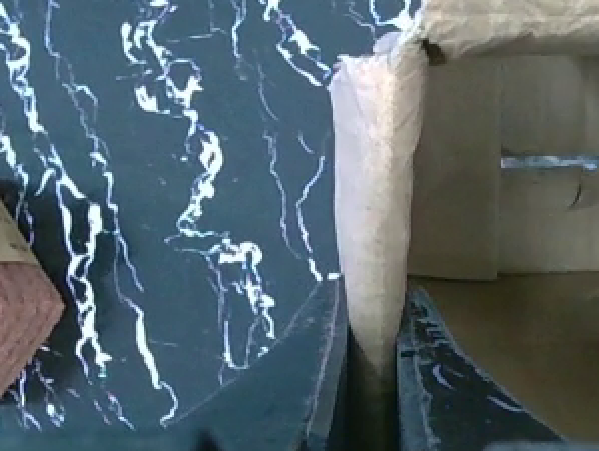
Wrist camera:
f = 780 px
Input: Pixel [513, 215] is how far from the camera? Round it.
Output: about 31 centimetres
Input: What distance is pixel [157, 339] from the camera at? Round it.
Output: about 50 centimetres
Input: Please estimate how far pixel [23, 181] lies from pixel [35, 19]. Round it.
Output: about 13 centimetres
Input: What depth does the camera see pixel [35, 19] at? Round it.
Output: about 63 centimetres
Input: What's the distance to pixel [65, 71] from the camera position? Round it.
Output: about 60 centimetres
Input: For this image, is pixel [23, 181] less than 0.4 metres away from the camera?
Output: no
